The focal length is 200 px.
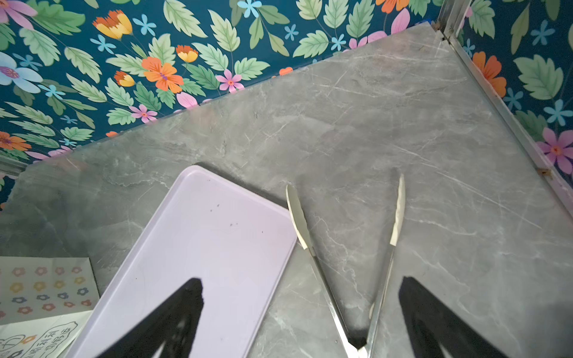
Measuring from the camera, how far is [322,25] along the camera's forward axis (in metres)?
0.391

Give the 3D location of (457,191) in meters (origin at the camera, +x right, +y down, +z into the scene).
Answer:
(0.210, 0.023, 0.269)

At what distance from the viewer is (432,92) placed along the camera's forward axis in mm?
333

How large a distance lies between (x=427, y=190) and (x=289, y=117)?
0.256m

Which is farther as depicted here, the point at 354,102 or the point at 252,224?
the point at 354,102

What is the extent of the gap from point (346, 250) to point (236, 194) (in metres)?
0.202

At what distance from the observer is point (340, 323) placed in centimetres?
24.6

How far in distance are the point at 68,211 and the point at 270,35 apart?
0.577 meters

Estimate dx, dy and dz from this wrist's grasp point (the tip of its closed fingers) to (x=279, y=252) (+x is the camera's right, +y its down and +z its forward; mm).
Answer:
(-29, 60, 201)

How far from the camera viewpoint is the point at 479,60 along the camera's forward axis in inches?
14.95

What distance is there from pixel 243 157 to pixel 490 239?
38.0 centimetres

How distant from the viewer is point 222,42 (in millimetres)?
394

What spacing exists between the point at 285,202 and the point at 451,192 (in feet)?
0.768

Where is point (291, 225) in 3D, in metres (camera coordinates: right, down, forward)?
(-0.013, 0.075, 0.306)

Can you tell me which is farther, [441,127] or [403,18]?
[403,18]

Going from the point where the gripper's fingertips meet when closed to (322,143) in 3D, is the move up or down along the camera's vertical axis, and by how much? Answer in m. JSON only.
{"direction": "up", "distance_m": 0.099}

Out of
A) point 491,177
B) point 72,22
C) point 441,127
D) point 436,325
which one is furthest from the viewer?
point 72,22

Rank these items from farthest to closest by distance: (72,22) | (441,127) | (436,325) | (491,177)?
(72,22)
(441,127)
(491,177)
(436,325)

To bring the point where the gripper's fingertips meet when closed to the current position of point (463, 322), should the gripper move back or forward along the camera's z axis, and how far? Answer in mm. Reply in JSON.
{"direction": "back", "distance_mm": 26}

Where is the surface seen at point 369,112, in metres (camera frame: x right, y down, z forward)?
(0.119, -0.097, 0.349)

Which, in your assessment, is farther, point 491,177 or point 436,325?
point 491,177

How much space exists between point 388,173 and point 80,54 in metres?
0.591

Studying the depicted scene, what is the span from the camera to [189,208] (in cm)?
36.6

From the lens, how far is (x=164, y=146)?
45.5 centimetres

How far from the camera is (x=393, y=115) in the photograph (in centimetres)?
33.6

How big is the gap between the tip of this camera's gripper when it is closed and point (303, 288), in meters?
0.203

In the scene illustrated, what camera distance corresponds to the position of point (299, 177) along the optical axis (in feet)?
1.105
